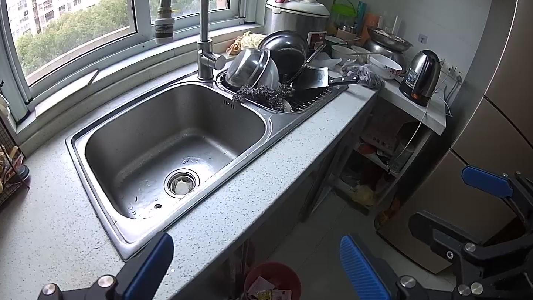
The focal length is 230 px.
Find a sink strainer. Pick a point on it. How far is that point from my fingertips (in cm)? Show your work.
Where the fingertips would meet: at (255, 230), depth ≈ 13.1 cm
Sink strainer: at (180, 182), depth ≈ 63.2 cm
Ahead = object depth - fingertip depth = 63.2 - 13.1 = 50.1 cm
Right of the fingertips ≈ -21.7 cm
Down from the fingertips ≈ -0.4 cm
Straight-line distance = sqrt(ahead^2 + right^2 + down^2) = sqrt(50.1^2 + (-21.7)^2 + (-0.4)^2) = 54.6 cm
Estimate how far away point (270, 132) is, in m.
0.481
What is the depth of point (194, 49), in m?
0.688
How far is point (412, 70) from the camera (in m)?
0.646
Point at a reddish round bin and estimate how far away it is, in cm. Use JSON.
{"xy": [281, 275], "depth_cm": 84.7}
